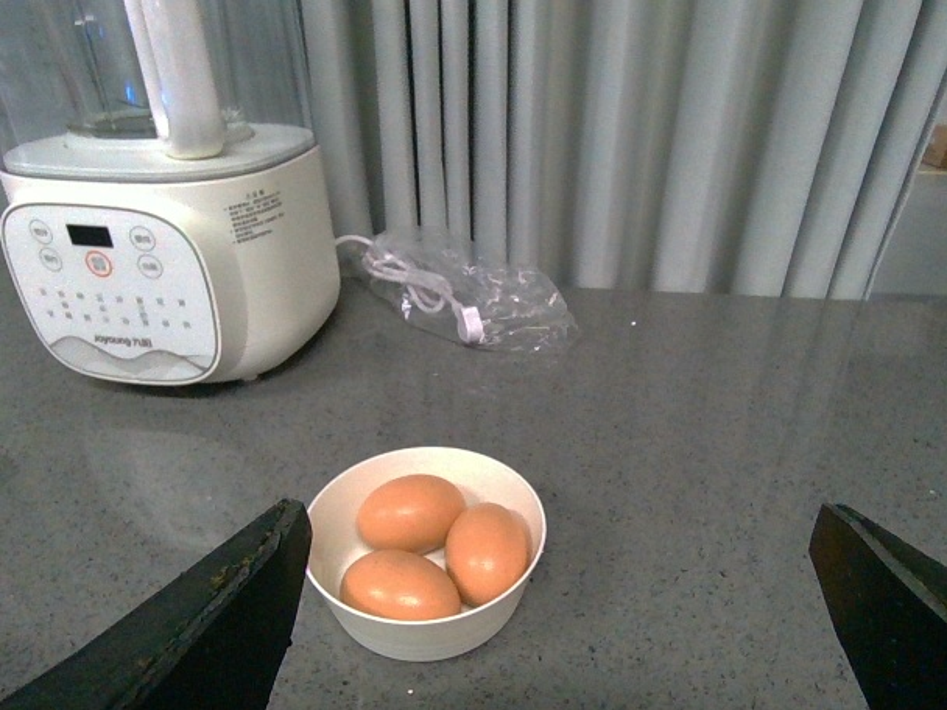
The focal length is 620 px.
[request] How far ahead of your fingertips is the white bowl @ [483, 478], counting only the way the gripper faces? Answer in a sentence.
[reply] Depth-wise, along the approach, the white bowl lies in front of the fingers by 19.7 cm.
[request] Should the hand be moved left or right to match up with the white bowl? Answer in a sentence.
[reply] In the photo, the white bowl is found to the left of the gripper.
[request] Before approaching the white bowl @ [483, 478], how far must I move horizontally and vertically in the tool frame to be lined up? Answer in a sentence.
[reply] In the end effector's frame, pointing the fingers straight at the white bowl @ [483, 478] calls for a shift of 1.7 cm to the left and 15.1 cm down.
